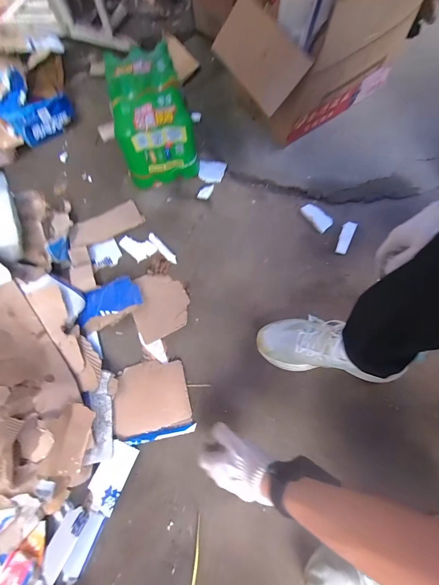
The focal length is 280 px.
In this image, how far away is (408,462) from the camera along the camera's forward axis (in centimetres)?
52.1

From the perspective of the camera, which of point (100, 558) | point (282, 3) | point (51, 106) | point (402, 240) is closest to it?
point (402, 240)

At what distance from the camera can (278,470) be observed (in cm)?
36.7

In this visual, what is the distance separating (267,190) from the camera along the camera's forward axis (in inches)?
32.22

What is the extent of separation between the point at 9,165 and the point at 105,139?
313mm

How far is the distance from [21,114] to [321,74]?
35.37 inches

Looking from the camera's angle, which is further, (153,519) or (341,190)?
(341,190)

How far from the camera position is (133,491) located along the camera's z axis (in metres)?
0.521

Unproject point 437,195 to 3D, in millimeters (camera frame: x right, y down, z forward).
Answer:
(608, -270, 792)

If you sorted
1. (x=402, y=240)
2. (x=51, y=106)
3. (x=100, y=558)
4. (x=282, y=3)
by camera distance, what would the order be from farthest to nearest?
(x=51, y=106) > (x=282, y=3) > (x=100, y=558) > (x=402, y=240)

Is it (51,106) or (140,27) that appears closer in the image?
(51,106)

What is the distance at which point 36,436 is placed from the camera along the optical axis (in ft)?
1.622

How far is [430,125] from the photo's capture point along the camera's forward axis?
911 millimetres

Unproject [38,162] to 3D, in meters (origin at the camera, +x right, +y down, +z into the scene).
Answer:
(-0.598, -0.428, 0.936)

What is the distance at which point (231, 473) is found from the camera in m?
0.407

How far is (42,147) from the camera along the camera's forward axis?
95.1cm

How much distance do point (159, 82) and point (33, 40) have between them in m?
0.773

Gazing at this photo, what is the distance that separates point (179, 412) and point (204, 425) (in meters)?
0.057

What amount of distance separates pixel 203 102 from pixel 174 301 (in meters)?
0.674

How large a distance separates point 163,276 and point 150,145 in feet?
1.122

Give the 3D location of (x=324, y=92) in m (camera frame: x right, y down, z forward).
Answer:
(0.263, -0.501, 0.712)

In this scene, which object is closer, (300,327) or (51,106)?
(300,327)

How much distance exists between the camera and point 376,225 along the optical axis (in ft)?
2.444
